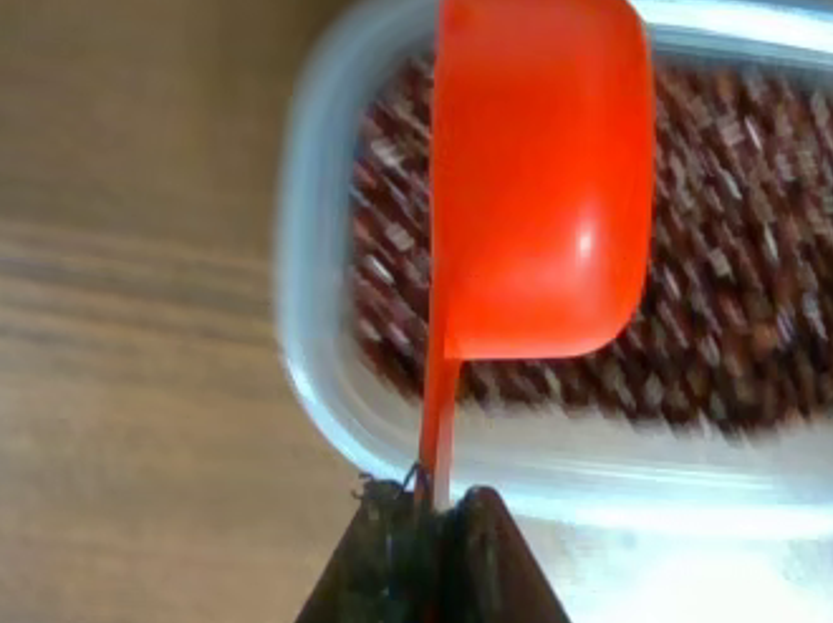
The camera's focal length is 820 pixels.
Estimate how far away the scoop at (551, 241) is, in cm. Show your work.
Real span ≈ 2.5 cm
Edge pixels: (432, 237), (647, 245)
Span in the image = √((647 - 432)² + (245 - 237)²) = 215 px
Distance from the camera = focal length × real span / span in the image = 820 × 2.5 / 215 = 9.5 cm
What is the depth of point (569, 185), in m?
0.091
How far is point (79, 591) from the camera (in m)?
0.264
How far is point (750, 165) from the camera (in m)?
0.204
